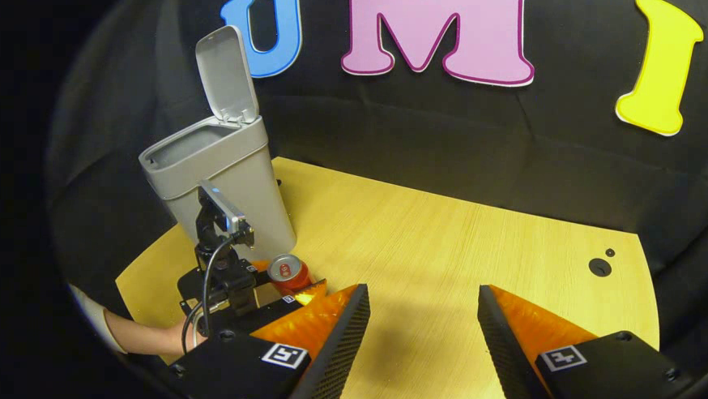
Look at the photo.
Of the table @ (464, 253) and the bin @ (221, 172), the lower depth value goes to the bin.
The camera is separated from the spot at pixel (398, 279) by 436 millimeters.
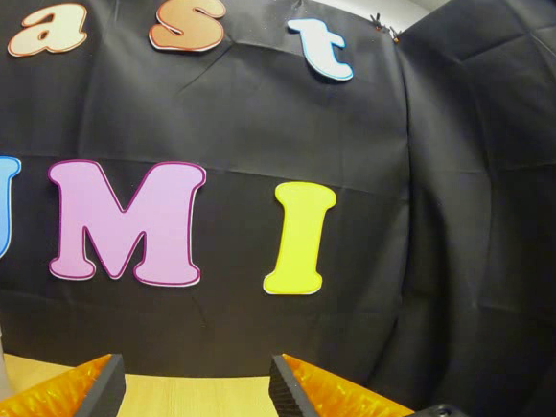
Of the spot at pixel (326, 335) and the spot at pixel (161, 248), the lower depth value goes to the spot at pixel (161, 248).
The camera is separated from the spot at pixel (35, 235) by 551 millimeters.
